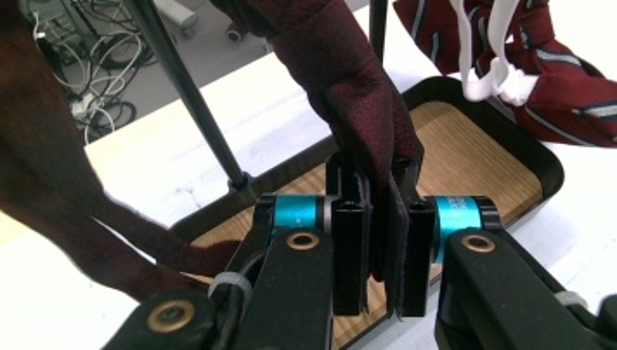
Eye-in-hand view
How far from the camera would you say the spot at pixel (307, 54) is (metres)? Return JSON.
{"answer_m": 0.09}
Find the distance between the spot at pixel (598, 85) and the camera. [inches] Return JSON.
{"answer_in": 5}
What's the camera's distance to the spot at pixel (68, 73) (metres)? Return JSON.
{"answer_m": 1.32}
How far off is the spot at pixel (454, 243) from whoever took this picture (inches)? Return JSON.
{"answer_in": 3}
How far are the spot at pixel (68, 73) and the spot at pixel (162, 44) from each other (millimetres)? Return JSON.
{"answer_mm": 1459}
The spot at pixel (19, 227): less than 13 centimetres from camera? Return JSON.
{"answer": false}
